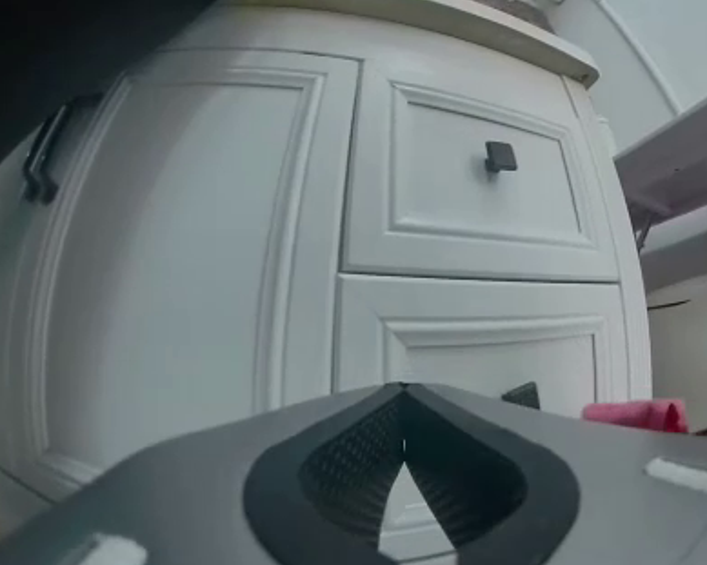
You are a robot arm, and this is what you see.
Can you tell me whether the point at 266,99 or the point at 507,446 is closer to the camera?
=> the point at 507,446
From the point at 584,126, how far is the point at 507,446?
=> 40.1 centimeters
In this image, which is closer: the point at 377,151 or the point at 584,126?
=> the point at 377,151
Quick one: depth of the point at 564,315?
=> 19.6 centimeters
